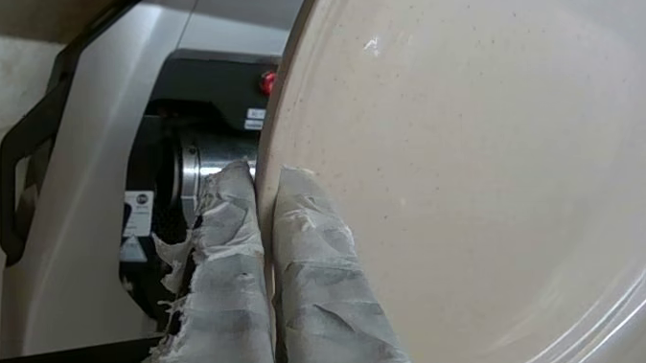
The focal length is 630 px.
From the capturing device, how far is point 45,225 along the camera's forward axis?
66.2 cm

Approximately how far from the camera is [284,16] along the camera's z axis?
2.294 feet

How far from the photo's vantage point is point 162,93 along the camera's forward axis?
2.207ft

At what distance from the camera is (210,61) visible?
684 mm

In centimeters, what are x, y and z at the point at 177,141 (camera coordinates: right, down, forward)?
(-17.7, -4.9, 74.4)

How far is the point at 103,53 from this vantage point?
633 millimetres

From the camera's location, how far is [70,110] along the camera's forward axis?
0.64 m

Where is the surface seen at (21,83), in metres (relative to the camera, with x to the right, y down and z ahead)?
(-0.416, -0.137, 0.813)

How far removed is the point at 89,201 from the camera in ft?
2.19

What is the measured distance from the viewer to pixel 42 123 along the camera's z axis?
0.64m

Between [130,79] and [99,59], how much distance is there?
3.8cm

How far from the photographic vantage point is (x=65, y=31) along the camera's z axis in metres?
0.82

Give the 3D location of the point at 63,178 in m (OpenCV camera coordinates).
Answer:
(-0.286, -0.004, 0.652)
